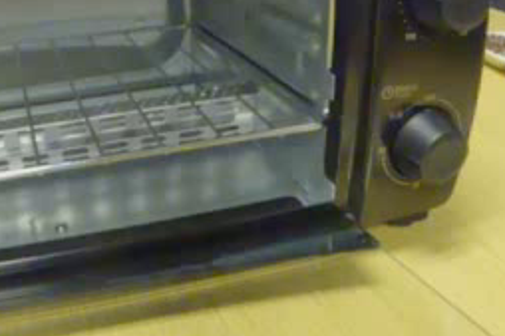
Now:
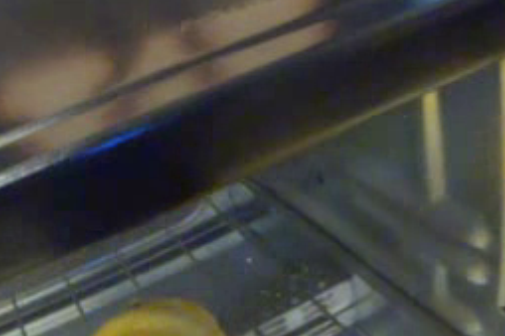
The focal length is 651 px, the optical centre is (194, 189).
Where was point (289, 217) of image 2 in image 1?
[221, 52]
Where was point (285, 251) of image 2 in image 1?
[209, 81]
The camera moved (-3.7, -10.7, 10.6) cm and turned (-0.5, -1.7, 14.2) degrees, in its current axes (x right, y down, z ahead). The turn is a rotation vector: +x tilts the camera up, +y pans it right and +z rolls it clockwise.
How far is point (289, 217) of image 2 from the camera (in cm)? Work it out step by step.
Same point in image 1: (221, 52)
Lens distortion: too large to triangulate
Estimated depth ~ 28.4 cm
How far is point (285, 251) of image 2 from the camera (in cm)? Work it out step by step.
Same point in image 1: (209, 81)
Lens distortion: too large to triangulate
Estimated depth ~ 27.2 cm
